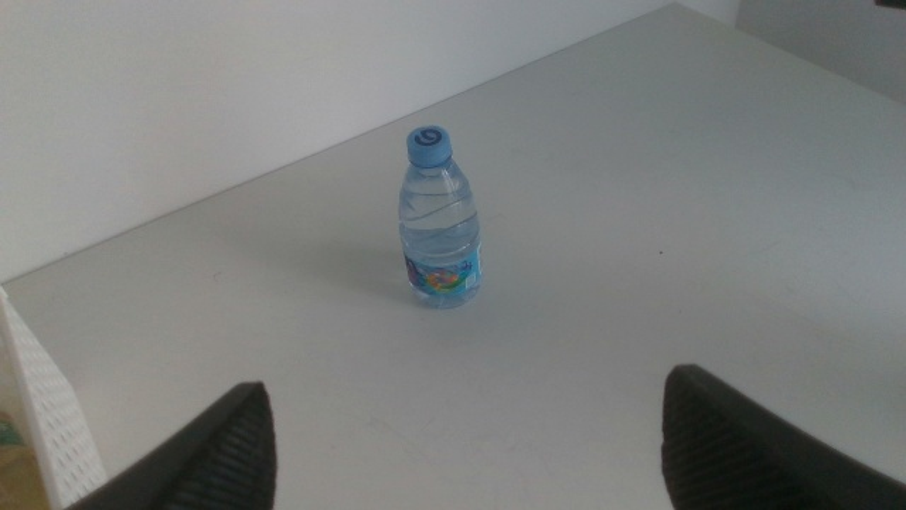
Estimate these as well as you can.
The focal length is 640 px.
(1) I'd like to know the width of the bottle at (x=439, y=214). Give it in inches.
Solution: 2.4 in
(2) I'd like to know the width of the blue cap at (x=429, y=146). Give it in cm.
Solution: 2.9 cm
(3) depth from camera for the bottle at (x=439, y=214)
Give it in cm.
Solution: 47.6 cm
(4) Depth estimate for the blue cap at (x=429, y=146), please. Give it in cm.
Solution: 44.1 cm
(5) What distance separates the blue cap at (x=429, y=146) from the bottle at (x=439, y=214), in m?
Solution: 0.057 m
